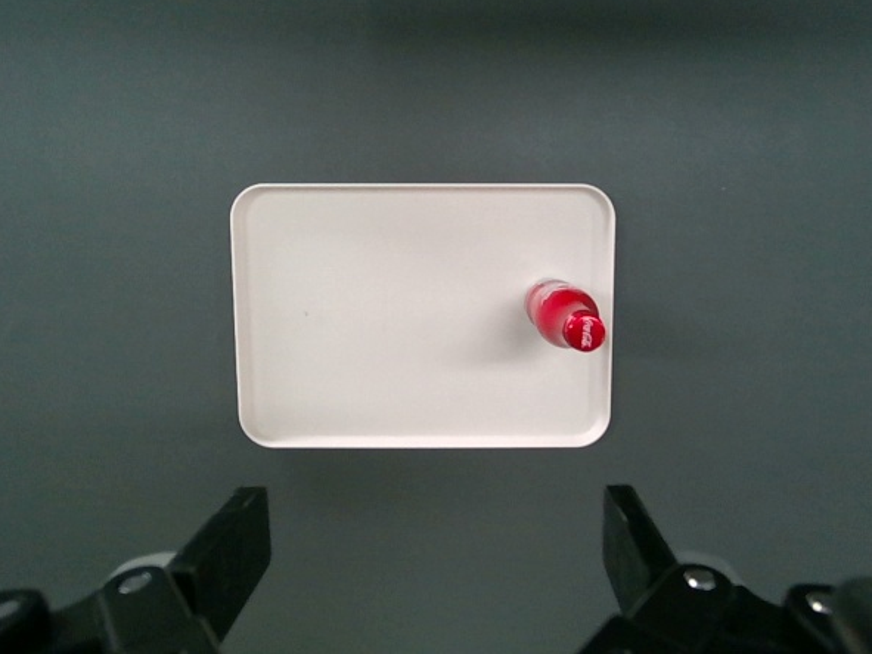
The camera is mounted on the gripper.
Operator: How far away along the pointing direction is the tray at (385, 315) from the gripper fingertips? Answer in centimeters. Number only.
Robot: 42
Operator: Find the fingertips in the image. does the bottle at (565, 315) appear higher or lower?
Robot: higher
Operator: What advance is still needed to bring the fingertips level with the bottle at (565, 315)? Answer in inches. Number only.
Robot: 11
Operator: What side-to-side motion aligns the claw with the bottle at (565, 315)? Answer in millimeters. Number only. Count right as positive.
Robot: +82
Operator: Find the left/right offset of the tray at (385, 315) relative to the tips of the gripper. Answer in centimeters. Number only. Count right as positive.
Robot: -7
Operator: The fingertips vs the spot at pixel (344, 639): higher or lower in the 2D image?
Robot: higher
